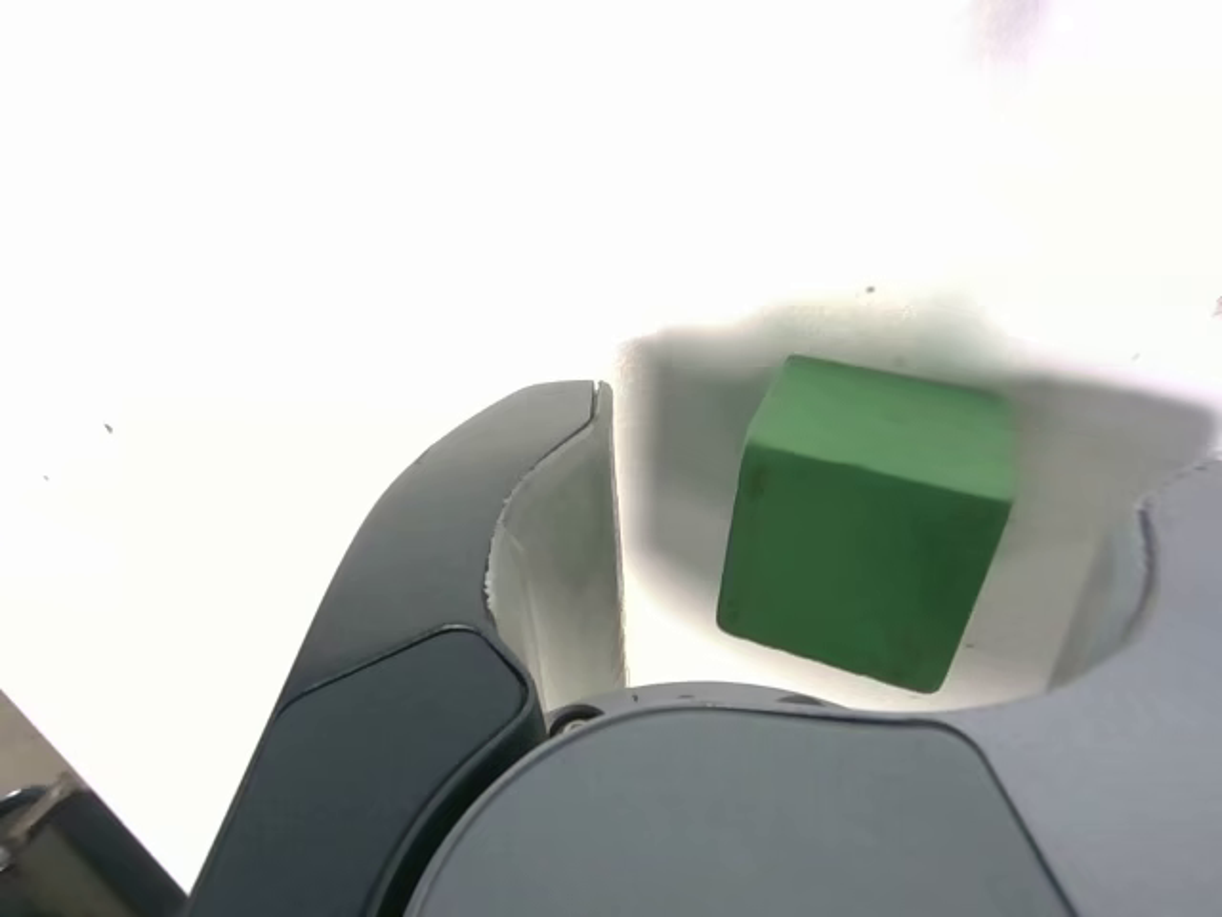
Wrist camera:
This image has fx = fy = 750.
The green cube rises 1.4 inches from the tabletop.
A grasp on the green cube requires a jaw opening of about 1.5 inches.
